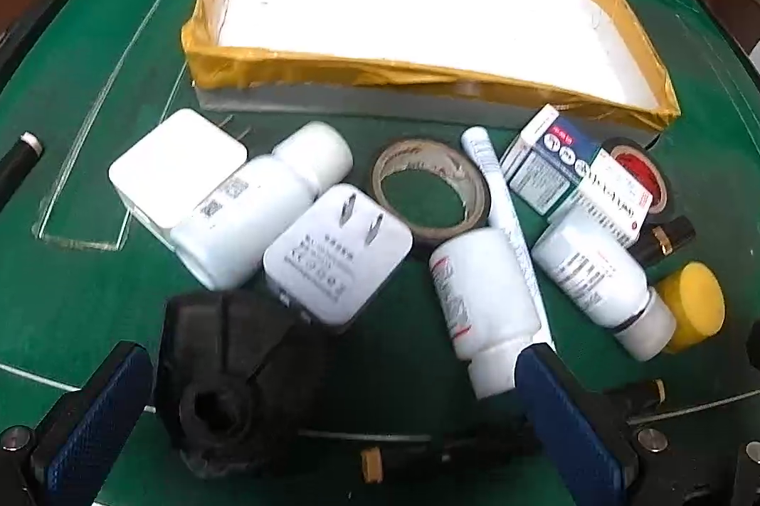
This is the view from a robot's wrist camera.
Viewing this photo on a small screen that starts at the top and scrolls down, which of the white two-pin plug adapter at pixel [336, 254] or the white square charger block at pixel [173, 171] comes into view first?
The white square charger block
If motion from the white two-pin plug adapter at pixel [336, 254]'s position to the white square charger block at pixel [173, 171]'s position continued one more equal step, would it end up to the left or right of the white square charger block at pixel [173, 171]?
Left
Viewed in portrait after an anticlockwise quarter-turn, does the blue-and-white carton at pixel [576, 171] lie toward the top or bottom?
Top
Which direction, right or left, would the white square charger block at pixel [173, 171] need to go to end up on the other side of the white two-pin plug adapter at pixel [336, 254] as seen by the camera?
Right
